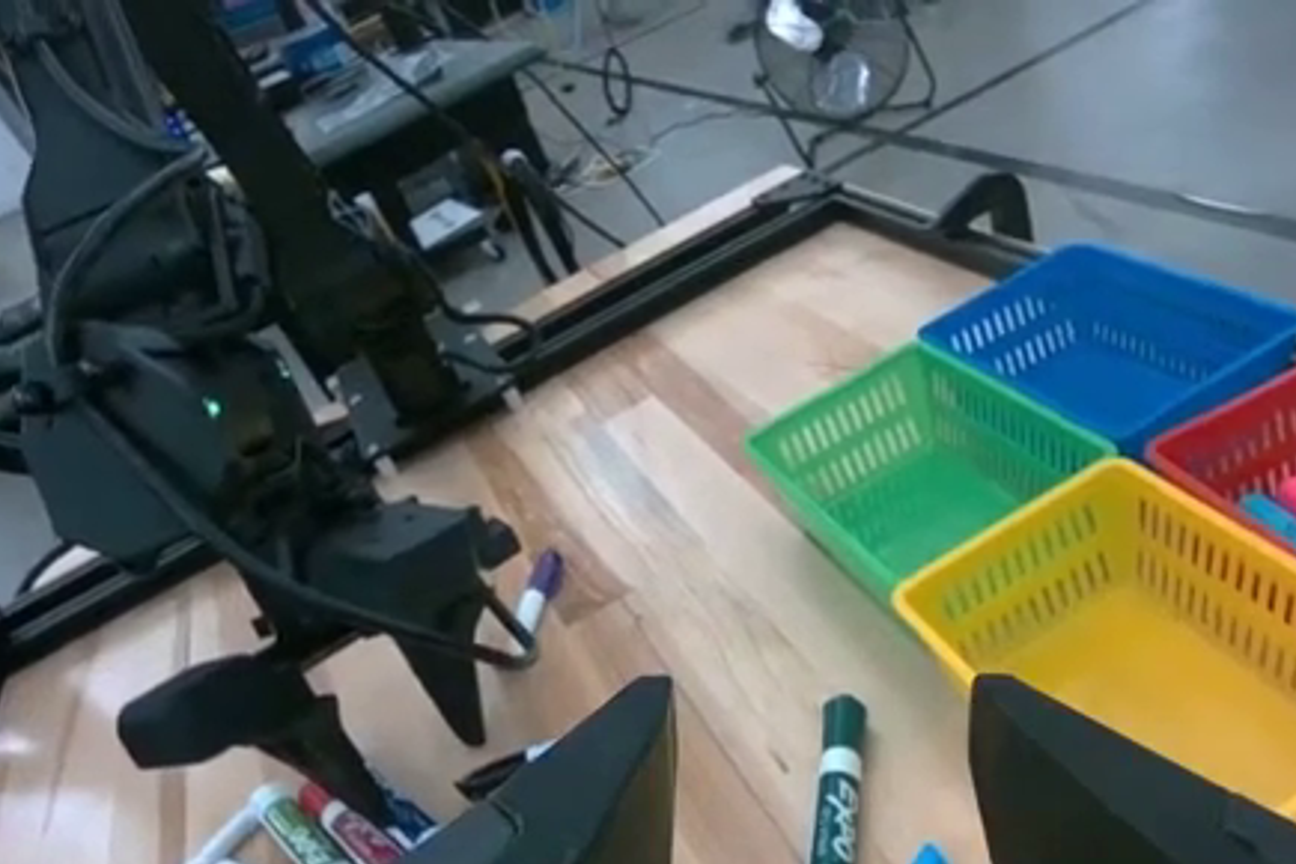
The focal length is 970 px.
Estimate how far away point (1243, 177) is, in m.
2.508
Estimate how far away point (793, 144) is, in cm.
363.7
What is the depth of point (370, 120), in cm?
113.7
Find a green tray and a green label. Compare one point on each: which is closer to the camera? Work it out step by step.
Green tray: at (910, 457), depth ≈ 52.2 cm
Green label: at (835, 817), depth ≈ 35.5 cm
Depths: 35.5 < 52.2
Closer: green label
